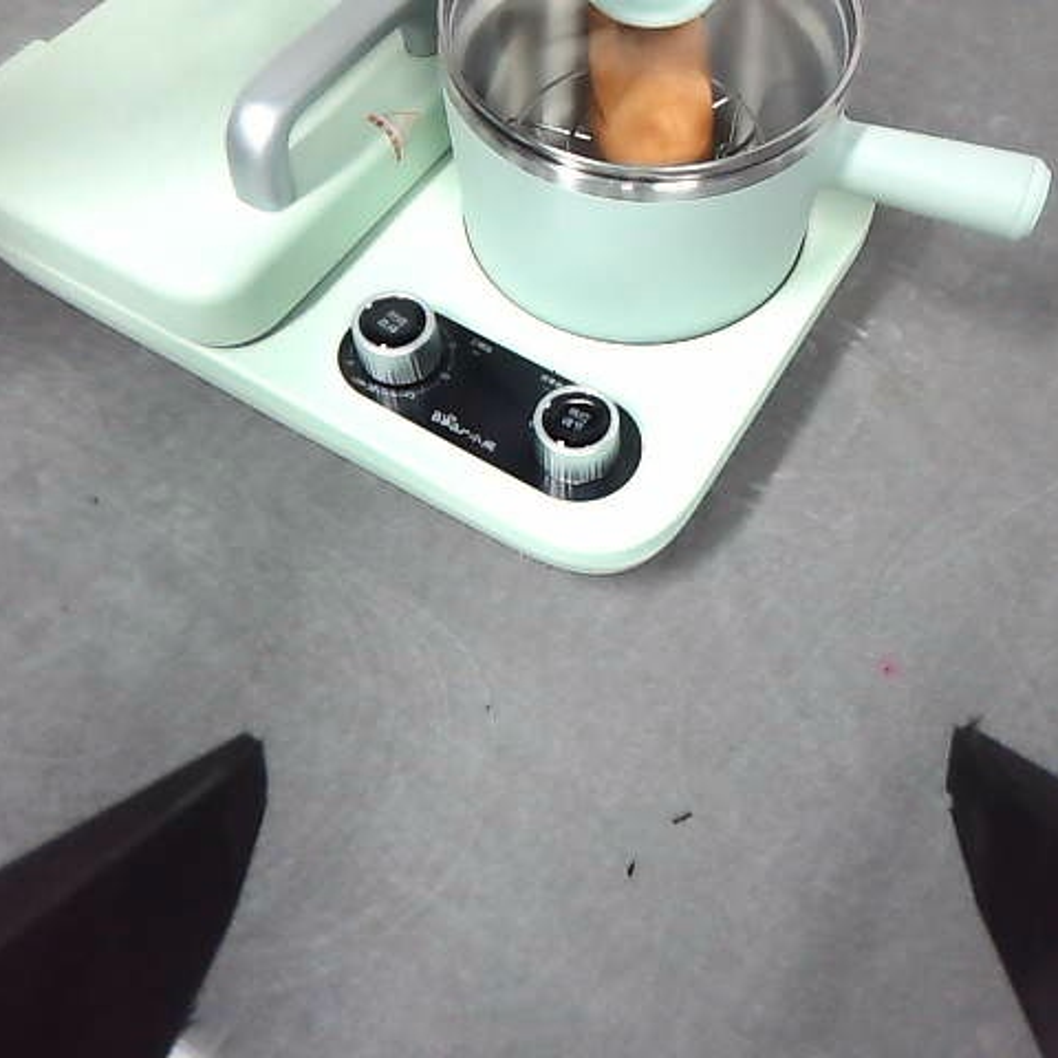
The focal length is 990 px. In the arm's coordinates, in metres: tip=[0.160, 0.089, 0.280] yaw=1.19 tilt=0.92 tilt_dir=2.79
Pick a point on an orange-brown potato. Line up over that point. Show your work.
Orange-brown potato: pixel (651, 100)
Spot straight below the gripper: (623, 1009)
Gap right in the image ≈ 0.010 m
Gap up in the image ≈ 0.296 m
Image right, in the arm's axes = (cos(yaw), sin(yaw)) = (cos(1.19), sin(1.19)) = (0.372, 0.928)
Image up, in the arm's axes = (-sin(yaw), cos(yaw)) = (-0.928, 0.372)
Move = gap right · image right + gap up · image up = 0.010 · (0.372, 0.928) + 0.296 · (-0.928, 0.372) = (-0.271, 0.119) m
Goal = tip + move = (0.160, 0.089) + (-0.271, 0.119) = (-0.111, 0.208) m
Distance to move = √((-0.271)² + 0.119²) = 0.296 m
Lined up before moving (within 0.02 m)? 0.296 ≥ 0.02, so no
